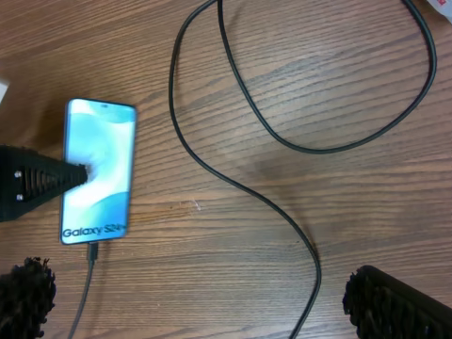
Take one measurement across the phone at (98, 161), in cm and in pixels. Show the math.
Physical size ≈ 15.8 cm
Opposite edges: (93, 241), (102, 101)
Size in pixels = √((102 − 93)² + (241 − 101)²) = 140 px
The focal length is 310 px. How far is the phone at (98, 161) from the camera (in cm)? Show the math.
Distance = focal length × physical size / size in pixels = 310 × 15.8 / 140 = 35.0 cm
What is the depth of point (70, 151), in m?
0.324
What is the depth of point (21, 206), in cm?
27.3
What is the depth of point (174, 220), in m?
0.360
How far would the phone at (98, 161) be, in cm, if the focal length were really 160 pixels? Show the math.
Distance = focal length × physical size / size in pixels = 160 × 15.8 / 140 = 18.1 cm
